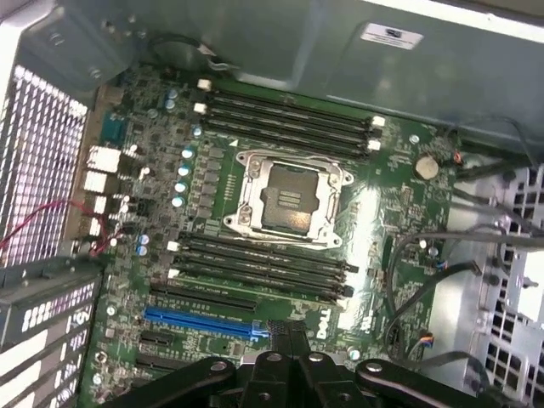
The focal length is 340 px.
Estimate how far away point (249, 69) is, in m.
0.268
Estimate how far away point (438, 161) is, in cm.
29.6
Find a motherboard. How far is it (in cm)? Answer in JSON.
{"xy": [257, 204], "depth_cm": 28.3}
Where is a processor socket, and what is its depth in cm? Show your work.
Pixel: (290, 195)
Edges: (282, 243), (294, 156)
Span in pixels = √((294 - 282)² + (243 - 156)²) = 88 px
Real span ≈ 7.6 cm
Depth = focal length × real span / span in pixels = 340 × 7.6 / 88 = 29.4 cm
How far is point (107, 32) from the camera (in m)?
0.201
